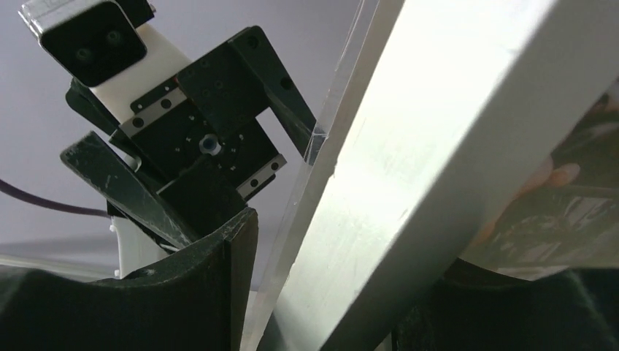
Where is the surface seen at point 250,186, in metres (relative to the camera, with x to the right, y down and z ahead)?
(-0.047, 0.004, 0.231)

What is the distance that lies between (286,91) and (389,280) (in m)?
0.150

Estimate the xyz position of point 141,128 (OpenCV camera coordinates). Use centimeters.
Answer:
(-10.3, -3.1, 18.8)

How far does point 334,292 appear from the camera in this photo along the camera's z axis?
0.075 metres

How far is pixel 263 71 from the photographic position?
193mm

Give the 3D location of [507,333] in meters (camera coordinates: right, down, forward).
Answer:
(0.028, 0.022, 0.046)

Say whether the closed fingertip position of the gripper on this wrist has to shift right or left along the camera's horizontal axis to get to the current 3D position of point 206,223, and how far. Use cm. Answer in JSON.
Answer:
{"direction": "left", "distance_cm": 6.5}

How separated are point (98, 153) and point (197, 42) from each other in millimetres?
498

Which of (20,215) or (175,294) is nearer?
(175,294)

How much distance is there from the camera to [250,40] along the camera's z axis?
19.4 centimetres

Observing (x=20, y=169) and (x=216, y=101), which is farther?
(x=20, y=169)

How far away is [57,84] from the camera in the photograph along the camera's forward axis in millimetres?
517

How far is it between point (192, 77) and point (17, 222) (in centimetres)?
66.3

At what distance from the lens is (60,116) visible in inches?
21.04

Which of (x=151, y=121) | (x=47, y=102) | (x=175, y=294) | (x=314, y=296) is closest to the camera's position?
(x=175, y=294)

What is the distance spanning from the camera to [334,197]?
0.076 meters

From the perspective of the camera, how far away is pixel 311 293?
0.083 metres

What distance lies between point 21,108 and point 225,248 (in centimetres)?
65.4

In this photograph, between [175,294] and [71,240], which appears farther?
[71,240]

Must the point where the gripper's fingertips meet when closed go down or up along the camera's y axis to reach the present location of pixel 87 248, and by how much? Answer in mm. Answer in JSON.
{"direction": "down", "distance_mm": 123}

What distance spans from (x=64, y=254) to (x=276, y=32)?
619mm

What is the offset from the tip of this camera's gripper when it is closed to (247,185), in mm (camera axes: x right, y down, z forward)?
(-47, -12, 80)

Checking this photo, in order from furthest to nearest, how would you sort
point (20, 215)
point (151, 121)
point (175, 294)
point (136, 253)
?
1. point (20, 215)
2. point (136, 253)
3. point (151, 121)
4. point (175, 294)

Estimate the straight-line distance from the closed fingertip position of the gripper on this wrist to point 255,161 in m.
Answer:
0.099

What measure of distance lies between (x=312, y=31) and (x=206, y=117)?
0.468 m

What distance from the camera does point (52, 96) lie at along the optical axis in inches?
20.58

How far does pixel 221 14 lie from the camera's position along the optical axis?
57.4 cm
